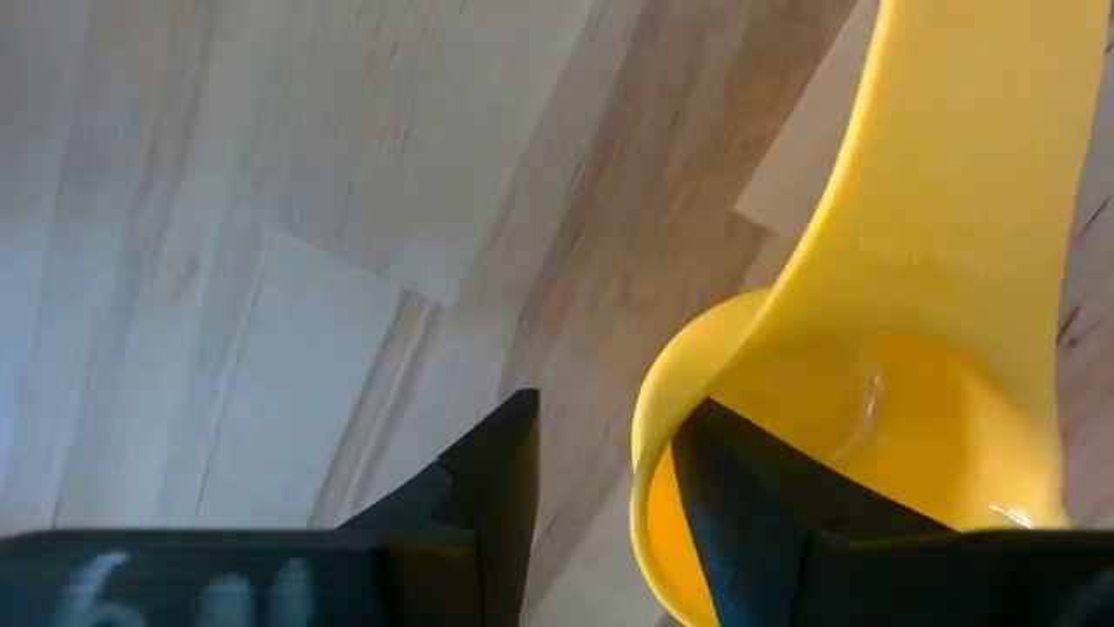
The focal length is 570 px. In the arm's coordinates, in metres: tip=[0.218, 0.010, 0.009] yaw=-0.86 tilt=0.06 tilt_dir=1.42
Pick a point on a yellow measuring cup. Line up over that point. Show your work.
Yellow measuring cup: pixel (883, 357)
Where the gripper would land: (608, 368)
Error right in the picture ≈ 0.056 m
Error up in the picture ≈ 0.008 m
Picture right, in the arm's axes = (cos(yaw), sin(yaw)) = (cos(-0.86), sin(-0.86)) = (0.652, -0.758)
Picture up, in the arm's axes = (-sin(yaw), cos(yaw)) = (0.758, 0.652)
Move = error right × picture right + error up × picture up = 0.056 × (0.652, -0.758) + 0.008 × (0.758, 0.652) = (0.043, -0.037) m
Target = tip + move = (0.218, 0.010) + (0.043, -0.037) = (0.261, -0.027) m
Length of the move = √(0.043² + (-0.037)²) = 0.057 m
Lined up before moving (within 0.02 m)? 0.057 ≥ 0.02, so no
